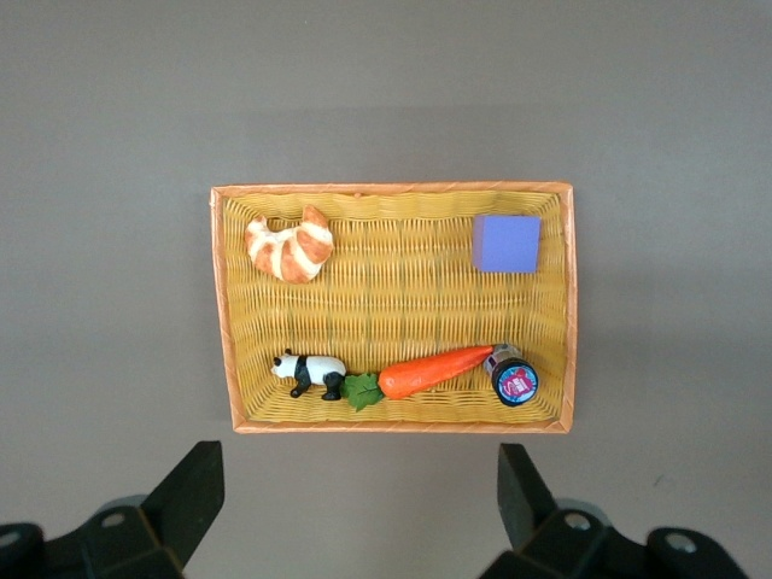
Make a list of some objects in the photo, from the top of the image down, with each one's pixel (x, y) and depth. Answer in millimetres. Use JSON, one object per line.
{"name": "blue block", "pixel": [501, 244], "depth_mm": 504}
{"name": "striped croissant", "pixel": [296, 255], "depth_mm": 526}
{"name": "yellow wicker basket", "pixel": [399, 281], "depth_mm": 575}
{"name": "panda figurine", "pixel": [328, 372], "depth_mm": 560}
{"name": "orange carrot", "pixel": [399, 380], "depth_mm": 557}
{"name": "small jar", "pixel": [514, 380], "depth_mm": 503}

